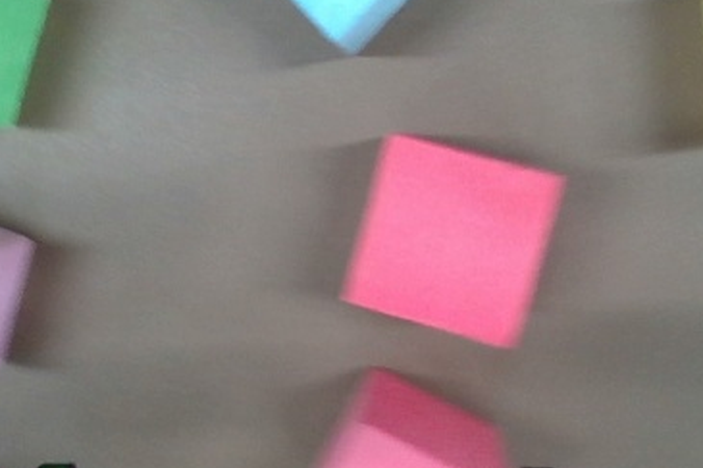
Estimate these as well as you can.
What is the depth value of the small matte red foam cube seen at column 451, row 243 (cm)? 25.4
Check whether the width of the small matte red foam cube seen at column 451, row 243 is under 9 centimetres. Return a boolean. True
